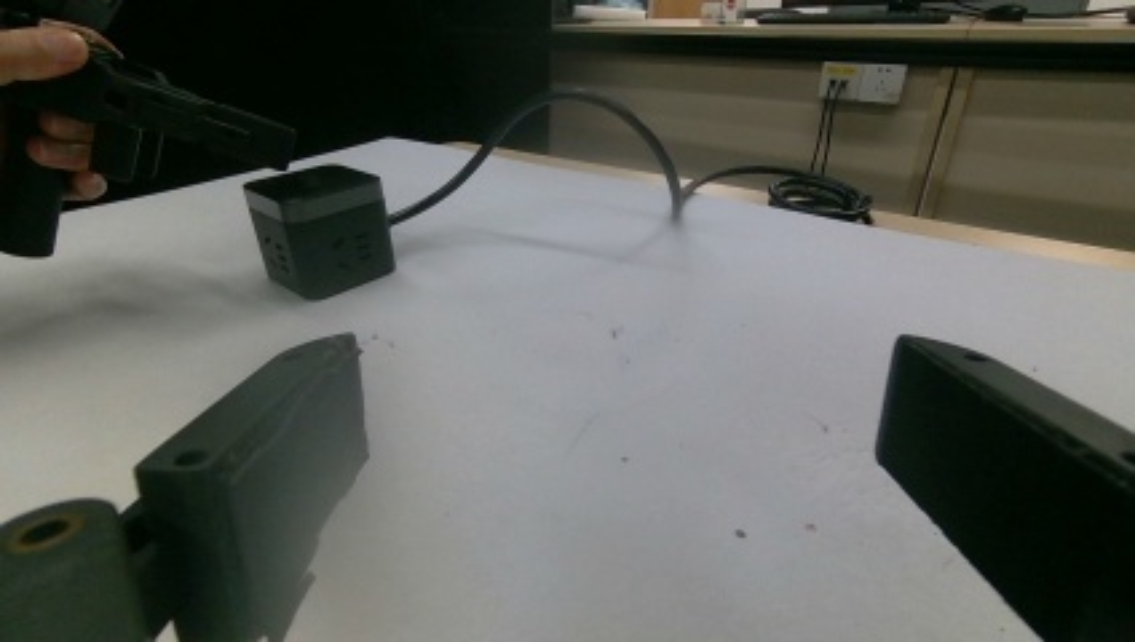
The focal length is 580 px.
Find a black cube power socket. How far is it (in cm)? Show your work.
Position in the image: (317, 207)
Edges: (261, 246), (386, 215)
Apparent size = sqrt((386 - 261)^2 + (246 - 215)^2) = 129 px
Actual size: about 7.0 cm
Distance from the camera = focal length * actual size / apparent size = 580 * 7.0 / 129 = 31.5 cm
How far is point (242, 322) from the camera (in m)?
0.297
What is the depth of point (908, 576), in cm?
16.0
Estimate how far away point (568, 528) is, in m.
0.178
